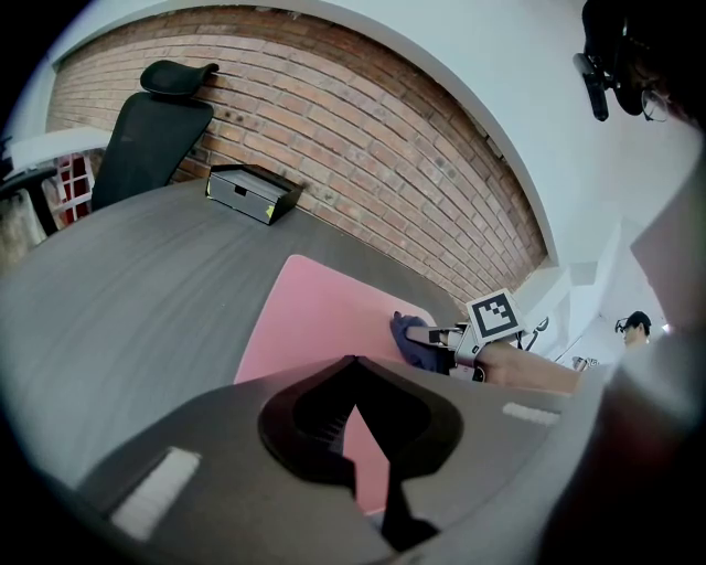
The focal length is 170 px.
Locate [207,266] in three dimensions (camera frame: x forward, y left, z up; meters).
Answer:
(0.198, 0.216, 0.017)

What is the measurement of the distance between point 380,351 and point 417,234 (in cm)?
57.9

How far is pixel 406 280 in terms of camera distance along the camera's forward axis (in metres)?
0.62

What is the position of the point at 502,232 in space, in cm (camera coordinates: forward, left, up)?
(70.0, -79.3, 24.5)

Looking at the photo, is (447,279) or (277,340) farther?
(447,279)

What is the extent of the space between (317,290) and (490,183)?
2.813ft

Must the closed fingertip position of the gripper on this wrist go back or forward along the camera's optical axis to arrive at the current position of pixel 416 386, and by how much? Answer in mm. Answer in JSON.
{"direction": "back", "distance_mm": 47}

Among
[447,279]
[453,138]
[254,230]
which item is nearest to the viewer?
[254,230]

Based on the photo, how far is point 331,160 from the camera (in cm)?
51.1

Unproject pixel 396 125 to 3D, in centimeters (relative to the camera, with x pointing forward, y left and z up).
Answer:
(45.0, -14.7, 53.6)

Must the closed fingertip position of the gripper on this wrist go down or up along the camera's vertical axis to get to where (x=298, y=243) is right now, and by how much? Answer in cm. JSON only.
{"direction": "up", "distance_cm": 14.0}

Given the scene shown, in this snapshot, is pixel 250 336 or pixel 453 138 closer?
pixel 250 336

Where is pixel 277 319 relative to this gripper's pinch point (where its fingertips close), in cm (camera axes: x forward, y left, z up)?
(9.7, 11.1, -0.2)

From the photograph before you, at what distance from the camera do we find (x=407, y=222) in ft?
2.16

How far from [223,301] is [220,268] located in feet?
0.21

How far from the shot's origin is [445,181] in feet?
1.86

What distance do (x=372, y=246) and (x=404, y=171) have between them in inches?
12.89

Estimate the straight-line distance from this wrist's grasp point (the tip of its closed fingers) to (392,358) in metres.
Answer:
0.19

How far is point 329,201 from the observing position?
0.59 metres

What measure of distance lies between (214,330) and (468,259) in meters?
1.00

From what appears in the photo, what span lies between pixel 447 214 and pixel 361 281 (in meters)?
0.53

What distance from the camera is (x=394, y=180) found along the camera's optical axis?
1.846ft

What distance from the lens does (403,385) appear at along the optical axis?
0.07m

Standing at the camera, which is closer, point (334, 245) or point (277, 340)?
point (277, 340)

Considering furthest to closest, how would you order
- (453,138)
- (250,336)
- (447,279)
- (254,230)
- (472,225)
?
(447,279)
(472,225)
(453,138)
(254,230)
(250,336)

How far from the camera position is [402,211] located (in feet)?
2.07

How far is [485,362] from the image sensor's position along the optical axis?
174 mm
